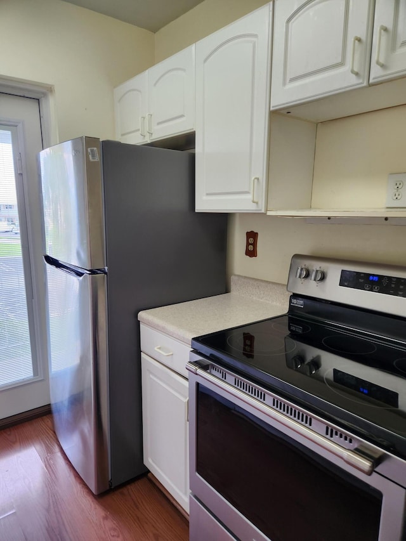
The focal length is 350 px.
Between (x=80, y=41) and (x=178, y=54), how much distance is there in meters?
0.82

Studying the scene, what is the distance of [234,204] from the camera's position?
144 centimetres

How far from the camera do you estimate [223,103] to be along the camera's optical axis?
55.6 inches

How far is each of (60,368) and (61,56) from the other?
1742 mm

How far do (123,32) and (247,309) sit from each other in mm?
1902

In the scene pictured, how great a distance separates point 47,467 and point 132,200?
1482 millimetres

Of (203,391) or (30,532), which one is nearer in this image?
(203,391)

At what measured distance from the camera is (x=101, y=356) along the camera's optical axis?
1516 millimetres

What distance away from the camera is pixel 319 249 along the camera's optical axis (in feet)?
4.95

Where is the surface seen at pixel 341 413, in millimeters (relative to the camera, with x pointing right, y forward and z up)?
(310, 780, -321)

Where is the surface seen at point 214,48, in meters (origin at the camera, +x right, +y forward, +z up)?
(0.05, 1.42, 0.90)

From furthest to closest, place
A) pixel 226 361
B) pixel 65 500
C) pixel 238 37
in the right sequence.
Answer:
pixel 65 500
pixel 238 37
pixel 226 361

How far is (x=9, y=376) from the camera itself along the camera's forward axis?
2.20m

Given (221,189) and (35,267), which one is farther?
(35,267)

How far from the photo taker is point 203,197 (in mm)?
1600

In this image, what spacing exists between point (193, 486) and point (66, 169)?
1360mm

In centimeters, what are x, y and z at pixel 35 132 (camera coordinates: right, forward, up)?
(-100, 209, 83)

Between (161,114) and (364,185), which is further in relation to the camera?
(161,114)

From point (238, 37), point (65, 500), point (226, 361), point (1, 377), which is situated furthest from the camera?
point (1, 377)

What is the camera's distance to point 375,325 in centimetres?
121

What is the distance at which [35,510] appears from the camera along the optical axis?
1577mm

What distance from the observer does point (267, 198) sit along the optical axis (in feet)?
4.34

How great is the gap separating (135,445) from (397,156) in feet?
5.49
